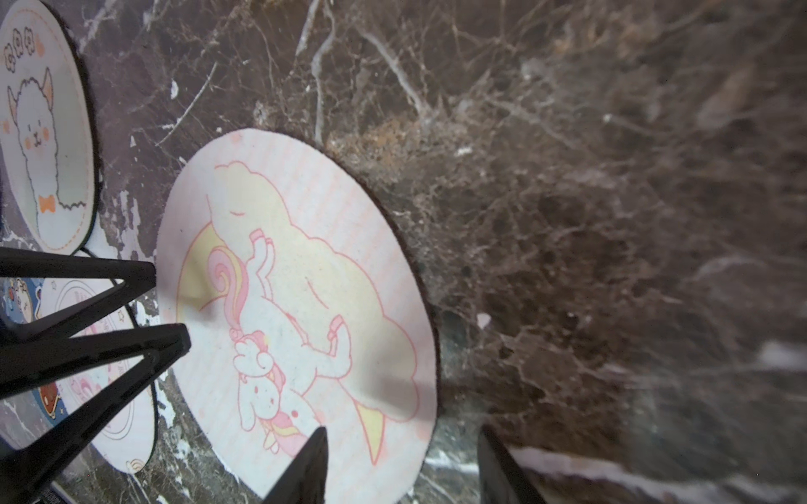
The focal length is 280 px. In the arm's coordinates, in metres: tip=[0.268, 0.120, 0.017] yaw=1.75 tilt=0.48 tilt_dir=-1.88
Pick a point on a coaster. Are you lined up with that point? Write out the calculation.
Coaster: at (287, 279)
Where the gripper would land: (426, 392)
Error right in the image ~ -0.068 m
Error up in the image ~ 0.031 m
Image right, in the arm's axes = (cos(yaw), sin(yaw)) = (cos(1.75), sin(1.75)) = (-0.178, 0.984)
Image up, in the arm's axes = (-sin(yaw), cos(yaw)) = (-0.984, -0.178)
Move = error right * image right + error up * image up = -0.068 * (-0.178, 0.984) + 0.031 * (-0.984, -0.178) = (-0.018, -0.072) m
Goal = tip + move = (0.268, 0.120) + (-0.018, -0.072) = (0.250, 0.048) m
Distance to move = sqrt((-0.018)**2 + (-0.072)**2) = 0.074 m
Lined up (within 0.02 m)? 0.074 >= 0.02, so no
